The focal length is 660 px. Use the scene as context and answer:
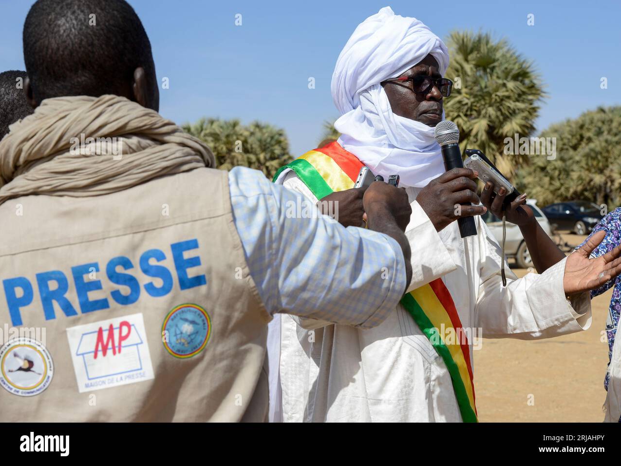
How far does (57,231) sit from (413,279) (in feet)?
4.23

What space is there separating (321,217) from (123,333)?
527 millimetres

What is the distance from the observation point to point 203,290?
1497 millimetres

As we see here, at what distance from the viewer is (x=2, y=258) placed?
148cm

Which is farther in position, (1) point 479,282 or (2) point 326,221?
(1) point 479,282

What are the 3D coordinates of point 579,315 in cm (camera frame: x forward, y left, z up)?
(268, -109, -33)

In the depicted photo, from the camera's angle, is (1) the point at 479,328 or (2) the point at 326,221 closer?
(2) the point at 326,221

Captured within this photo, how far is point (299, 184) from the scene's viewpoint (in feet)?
9.13

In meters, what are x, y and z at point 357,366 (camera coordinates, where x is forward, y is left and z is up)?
(2.51, -0.18, -0.50)

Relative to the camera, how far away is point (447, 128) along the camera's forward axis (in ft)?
8.83

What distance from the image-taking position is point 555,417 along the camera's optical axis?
687 centimetres

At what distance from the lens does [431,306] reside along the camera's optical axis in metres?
2.56

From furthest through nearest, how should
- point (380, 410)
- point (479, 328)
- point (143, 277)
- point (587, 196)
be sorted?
point (587, 196) > point (479, 328) > point (380, 410) > point (143, 277)

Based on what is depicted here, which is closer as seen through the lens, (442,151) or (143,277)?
(143,277)

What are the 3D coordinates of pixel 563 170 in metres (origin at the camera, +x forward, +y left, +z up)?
(37.99, -14.51, 3.56)

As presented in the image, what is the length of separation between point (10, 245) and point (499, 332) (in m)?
2.09

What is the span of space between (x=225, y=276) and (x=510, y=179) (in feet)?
68.7

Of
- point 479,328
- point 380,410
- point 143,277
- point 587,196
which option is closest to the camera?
point 143,277

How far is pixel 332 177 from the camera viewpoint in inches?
109

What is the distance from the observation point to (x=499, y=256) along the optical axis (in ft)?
9.58

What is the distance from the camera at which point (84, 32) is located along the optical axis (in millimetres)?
1577

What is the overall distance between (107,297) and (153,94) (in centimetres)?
54

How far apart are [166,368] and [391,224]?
0.70m
